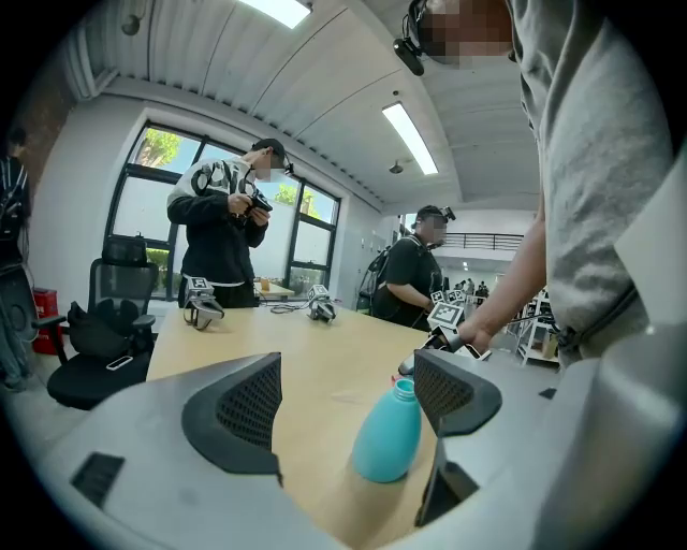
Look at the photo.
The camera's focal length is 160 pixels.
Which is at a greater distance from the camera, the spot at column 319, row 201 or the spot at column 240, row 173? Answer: spot at column 319, row 201
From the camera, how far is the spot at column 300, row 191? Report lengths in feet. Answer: 8.5
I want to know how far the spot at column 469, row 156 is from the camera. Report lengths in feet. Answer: 5.4
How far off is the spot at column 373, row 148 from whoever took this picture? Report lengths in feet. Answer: 6.7
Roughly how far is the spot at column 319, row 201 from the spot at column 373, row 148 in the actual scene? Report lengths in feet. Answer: 4.6
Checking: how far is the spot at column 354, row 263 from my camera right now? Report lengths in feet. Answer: 10.0
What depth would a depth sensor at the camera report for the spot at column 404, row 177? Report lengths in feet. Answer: 8.6
